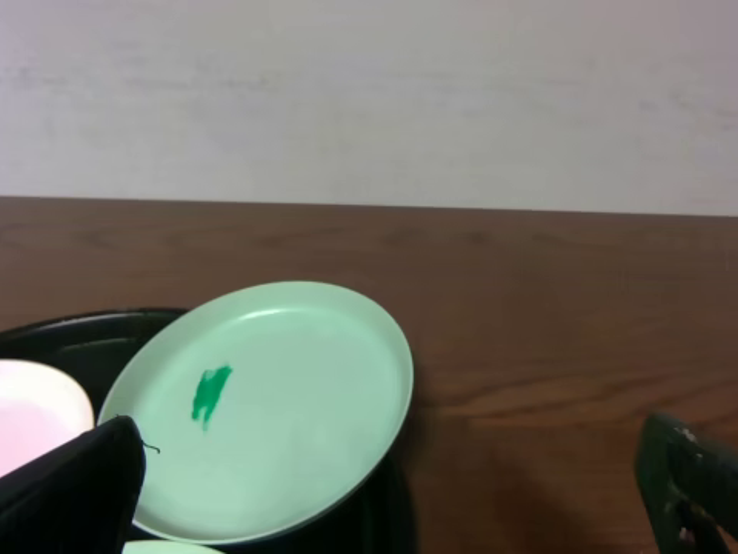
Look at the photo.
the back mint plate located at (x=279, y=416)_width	15.5 centimeters
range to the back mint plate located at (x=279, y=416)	29.9 centimeters
